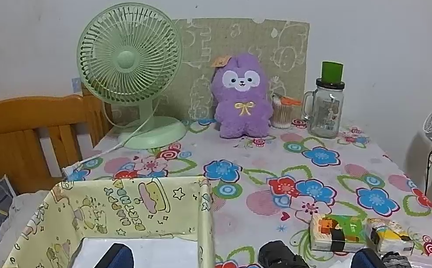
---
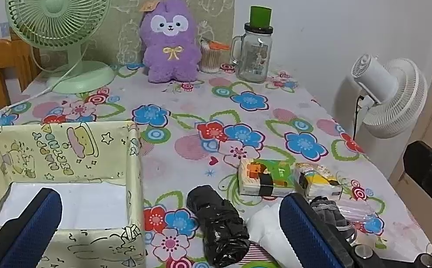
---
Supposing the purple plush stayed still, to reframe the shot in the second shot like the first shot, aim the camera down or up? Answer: Up.
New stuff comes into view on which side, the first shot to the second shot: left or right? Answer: Right.
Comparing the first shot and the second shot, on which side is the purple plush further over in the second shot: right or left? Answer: Left.
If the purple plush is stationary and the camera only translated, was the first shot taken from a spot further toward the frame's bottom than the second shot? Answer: No.
